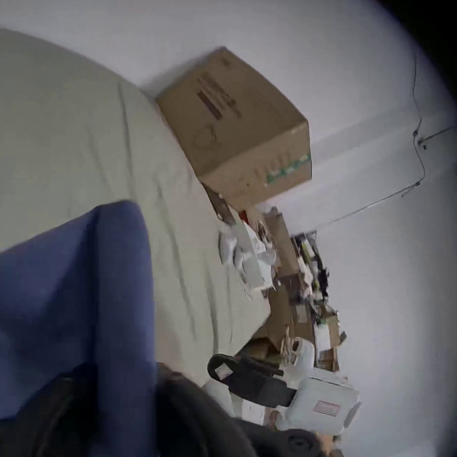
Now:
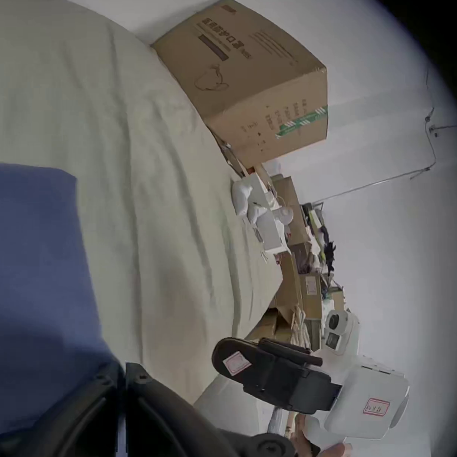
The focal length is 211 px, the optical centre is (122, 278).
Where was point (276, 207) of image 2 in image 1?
[261, 250]
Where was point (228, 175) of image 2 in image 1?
[217, 228]
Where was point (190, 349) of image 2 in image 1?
[176, 369]
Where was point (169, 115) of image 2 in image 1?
[169, 188]
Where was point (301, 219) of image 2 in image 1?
[293, 251]
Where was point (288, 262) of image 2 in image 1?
[276, 296]
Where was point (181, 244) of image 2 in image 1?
[172, 301]
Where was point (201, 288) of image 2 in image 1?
[185, 329]
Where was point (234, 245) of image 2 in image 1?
[216, 293]
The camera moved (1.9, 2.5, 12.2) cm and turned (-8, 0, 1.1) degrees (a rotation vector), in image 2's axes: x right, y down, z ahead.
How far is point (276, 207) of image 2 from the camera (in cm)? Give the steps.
In image 1: (261, 250)
Lens distortion: too large to triangulate
Estimated depth ≈ 59.5 cm
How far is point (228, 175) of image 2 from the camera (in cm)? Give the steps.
In image 1: (217, 228)
Lens distortion: too large to triangulate
Estimated depth ≈ 48.4 cm
